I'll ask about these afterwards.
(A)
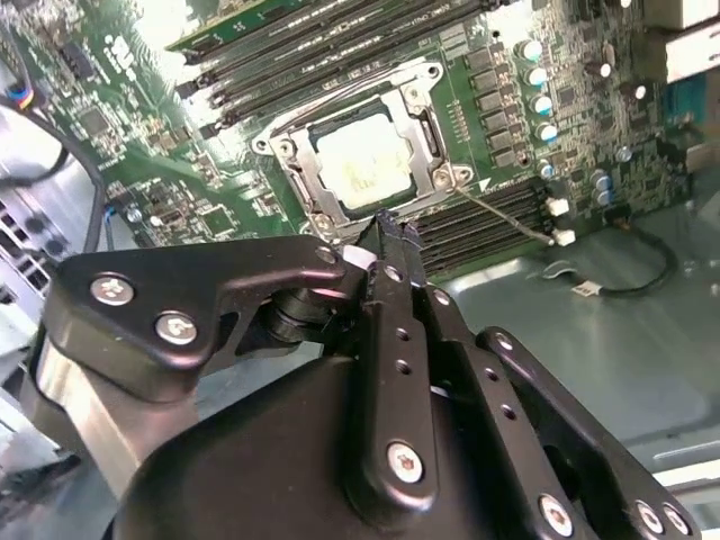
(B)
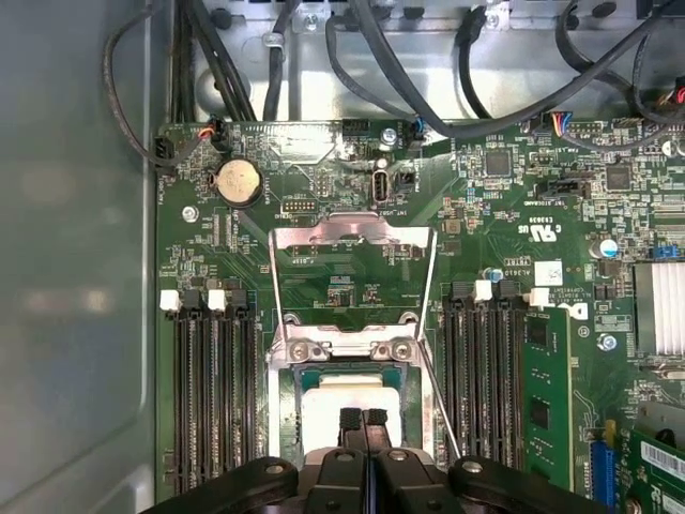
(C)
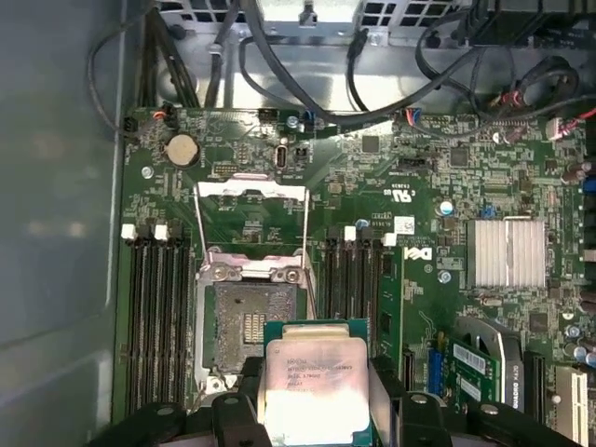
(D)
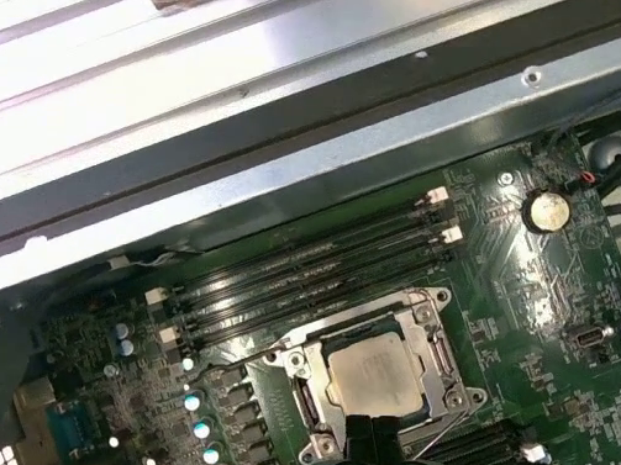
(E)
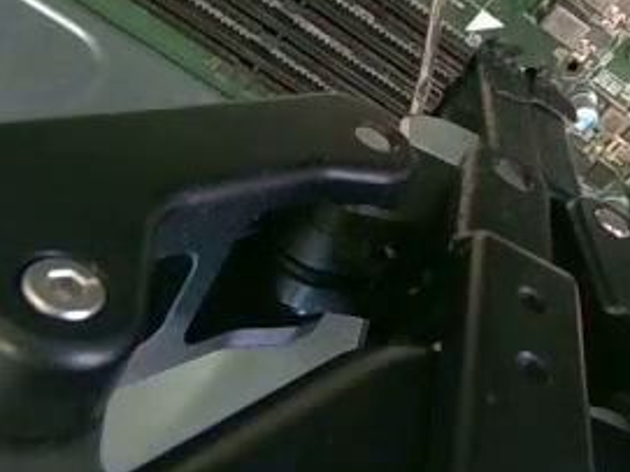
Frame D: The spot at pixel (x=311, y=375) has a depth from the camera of 10 inches.
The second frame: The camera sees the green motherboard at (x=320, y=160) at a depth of 8 inches.
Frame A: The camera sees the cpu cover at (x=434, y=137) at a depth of 9 inches.
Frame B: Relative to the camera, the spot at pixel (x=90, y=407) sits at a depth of 6 inches.
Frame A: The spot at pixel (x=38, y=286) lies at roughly 8 inches from the camera.
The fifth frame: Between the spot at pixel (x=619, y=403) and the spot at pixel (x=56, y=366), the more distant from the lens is the spot at pixel (x=619, y=403).
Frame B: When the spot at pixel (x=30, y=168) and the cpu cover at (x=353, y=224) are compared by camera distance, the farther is the cpu cover at (x=353, y=224).
